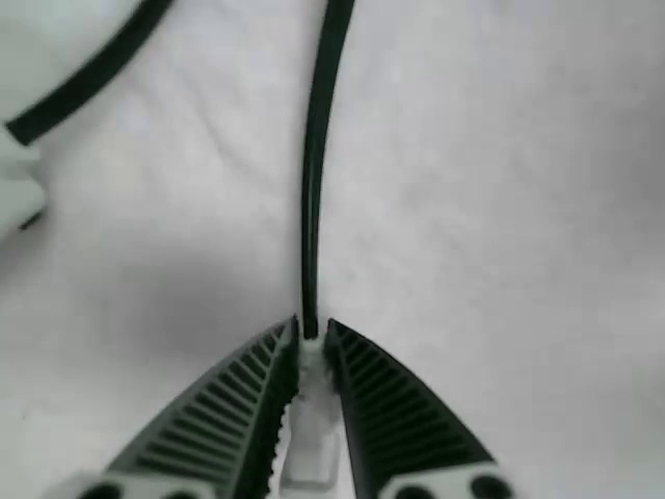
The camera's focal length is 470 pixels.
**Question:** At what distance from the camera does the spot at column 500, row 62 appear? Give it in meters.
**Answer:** 0.096 meters.

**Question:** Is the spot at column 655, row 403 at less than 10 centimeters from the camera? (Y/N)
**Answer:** N.

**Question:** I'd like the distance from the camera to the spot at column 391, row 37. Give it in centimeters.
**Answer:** 9.5 centimeters.

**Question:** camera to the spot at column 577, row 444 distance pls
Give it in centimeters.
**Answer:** 15.7 centimeters.

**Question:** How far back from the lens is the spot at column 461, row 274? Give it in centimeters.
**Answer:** 12.2 centimeters.

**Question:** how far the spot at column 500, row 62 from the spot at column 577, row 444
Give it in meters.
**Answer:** 0.129 meters.

